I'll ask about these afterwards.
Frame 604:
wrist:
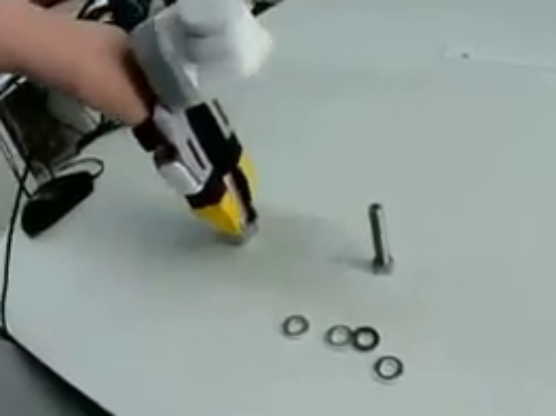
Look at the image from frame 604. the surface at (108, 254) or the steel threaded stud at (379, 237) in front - the steel threaded stud at (379, 237)
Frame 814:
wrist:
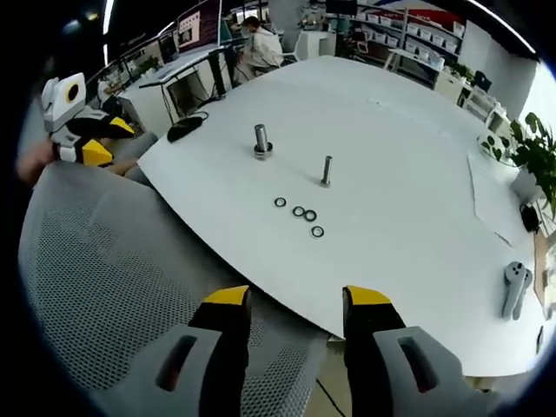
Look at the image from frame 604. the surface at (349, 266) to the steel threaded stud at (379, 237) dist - 44 mm
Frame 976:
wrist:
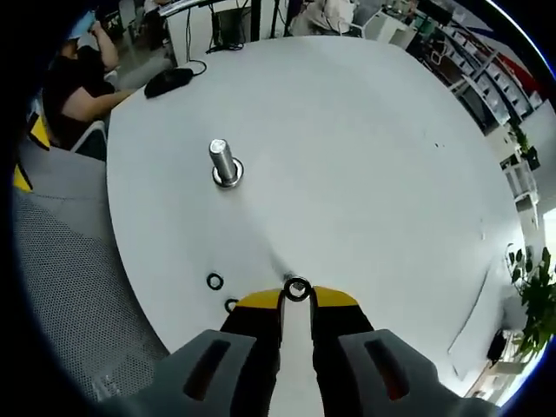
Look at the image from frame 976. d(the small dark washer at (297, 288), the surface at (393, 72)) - 611 mm
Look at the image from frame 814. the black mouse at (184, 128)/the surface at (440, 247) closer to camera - the surface at (440, 247)
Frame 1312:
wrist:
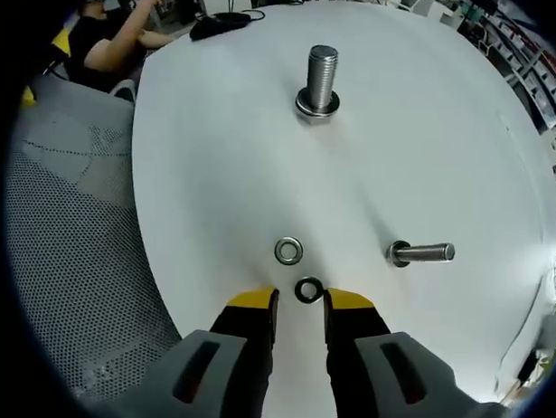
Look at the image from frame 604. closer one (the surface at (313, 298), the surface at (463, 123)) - the surface at (313, 298)
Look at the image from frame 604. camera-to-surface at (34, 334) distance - 375 mm
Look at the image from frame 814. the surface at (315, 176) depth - 313 mm
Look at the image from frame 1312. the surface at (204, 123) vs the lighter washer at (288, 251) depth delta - 33 mm
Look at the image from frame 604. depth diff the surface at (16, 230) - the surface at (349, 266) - 190 mm
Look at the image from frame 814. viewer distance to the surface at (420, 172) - 309 mm
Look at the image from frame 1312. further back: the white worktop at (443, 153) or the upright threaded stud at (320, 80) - the white worktop
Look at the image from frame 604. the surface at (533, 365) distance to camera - 235 mm
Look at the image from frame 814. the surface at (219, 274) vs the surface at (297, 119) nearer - the surface at (219, 274)
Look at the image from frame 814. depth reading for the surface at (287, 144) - 363 mm
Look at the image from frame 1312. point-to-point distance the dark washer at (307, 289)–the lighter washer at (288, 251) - 30 mm
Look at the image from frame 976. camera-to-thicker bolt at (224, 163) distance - 163 mm
